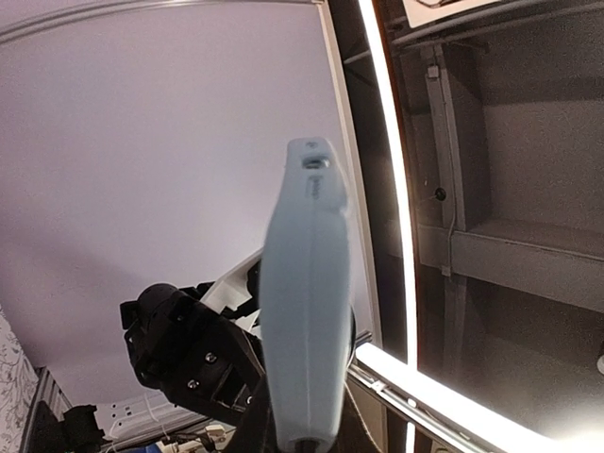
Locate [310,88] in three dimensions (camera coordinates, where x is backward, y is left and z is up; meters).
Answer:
(-0.791, -0.031, 0.349)

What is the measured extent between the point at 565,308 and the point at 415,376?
218.0 cm

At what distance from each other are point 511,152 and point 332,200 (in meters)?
2.67

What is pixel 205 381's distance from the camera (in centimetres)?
17.9

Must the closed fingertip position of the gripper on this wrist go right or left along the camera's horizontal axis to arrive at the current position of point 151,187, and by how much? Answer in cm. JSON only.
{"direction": "left", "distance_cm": 31.4}

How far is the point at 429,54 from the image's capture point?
6.685 feet

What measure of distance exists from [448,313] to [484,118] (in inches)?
67.27

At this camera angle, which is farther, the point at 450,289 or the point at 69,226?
the point at 450,289

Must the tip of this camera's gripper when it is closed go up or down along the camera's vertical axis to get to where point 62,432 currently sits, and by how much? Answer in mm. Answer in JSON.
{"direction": "down", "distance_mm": 319}

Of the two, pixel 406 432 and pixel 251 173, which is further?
pixel 406 432

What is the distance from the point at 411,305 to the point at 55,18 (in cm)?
259.6

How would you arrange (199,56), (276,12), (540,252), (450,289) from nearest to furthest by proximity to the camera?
(199,56) → (276,12) → (540,252) → (450,289)

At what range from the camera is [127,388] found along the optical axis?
64.8cm

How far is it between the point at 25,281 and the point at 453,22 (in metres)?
2.21

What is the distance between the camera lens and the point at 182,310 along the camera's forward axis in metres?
0.19

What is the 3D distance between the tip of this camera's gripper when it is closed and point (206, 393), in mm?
115

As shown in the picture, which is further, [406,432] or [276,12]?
[406,432]

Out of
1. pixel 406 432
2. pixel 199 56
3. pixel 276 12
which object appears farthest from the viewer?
pixel 406 432

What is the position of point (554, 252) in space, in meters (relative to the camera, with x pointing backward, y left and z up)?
(-1.586, -1.613, -0.192)

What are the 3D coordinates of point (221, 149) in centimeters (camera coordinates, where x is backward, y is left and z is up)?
(-70.1, 17.5, 16.3)

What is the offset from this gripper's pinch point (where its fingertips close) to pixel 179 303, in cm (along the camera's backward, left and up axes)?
(-9.7, 7.6, 0.0)

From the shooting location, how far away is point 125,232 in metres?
0.62

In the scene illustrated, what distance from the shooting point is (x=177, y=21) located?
1.967 ft

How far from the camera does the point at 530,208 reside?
6.741 ft

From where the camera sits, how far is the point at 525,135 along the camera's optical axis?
194.7cm

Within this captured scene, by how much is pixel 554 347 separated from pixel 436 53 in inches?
100.21

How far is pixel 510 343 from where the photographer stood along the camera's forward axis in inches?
92.97
